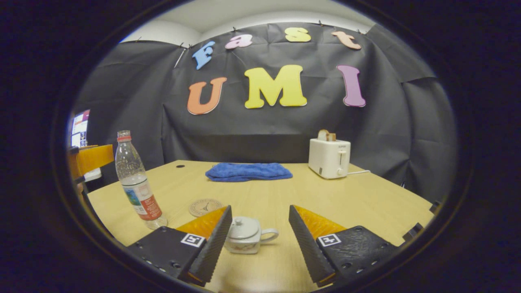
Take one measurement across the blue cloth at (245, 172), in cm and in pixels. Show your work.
True size ~ 36.9 cm
Edges: (206, 172), (290, 172)
Size in the image = 290 - 206 = 84 px
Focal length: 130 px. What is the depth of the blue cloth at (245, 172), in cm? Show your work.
Distance = focal length * true size / size in the image = 130 * 36.9 / 84 = 57.1 cm
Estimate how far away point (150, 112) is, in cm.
68.0
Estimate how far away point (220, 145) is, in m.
0.85
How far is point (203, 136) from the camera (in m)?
0.84
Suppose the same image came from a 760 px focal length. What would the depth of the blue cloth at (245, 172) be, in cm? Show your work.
Distance = focal length * true size / size in the image = 760 * 36.9 / 84 = 333.9 cm
